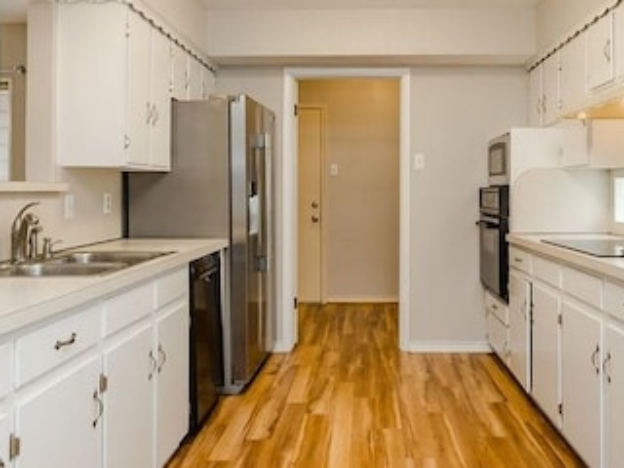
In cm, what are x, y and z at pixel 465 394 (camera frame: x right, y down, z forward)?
(90, 93, 344)

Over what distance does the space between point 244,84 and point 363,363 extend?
7.29ft

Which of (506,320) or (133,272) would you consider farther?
(506,320)

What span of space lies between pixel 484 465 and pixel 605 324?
33.2 inches

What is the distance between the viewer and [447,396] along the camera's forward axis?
11.2ft

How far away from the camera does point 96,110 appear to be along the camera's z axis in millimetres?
2735

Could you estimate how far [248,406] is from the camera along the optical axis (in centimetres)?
335

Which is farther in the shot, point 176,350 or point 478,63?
point 478,63

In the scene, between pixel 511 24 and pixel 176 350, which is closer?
pixel 176 350

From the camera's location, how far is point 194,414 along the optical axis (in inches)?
117

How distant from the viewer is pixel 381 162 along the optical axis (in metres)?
6.29

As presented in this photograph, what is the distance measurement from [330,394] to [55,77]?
87.0 inches

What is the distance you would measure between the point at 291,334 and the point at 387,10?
2.46 meters

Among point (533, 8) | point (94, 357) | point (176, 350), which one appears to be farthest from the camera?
point (533, 8)

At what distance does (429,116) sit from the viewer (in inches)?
171

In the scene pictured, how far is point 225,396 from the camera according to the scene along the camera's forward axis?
3.52 meters

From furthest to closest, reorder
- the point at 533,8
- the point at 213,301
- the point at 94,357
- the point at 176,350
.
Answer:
the point at 533,8, the point at 213,301, the point at 176,350, the point at 94,357

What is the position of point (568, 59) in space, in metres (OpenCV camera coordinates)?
(1.50, -1.02, 3.25)

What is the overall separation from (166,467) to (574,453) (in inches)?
70.1

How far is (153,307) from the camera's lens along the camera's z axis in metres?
2.42

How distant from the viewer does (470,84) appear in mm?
4296

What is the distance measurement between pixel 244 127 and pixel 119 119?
85cm

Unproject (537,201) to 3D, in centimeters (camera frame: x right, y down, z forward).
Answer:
(140, -20, 353)
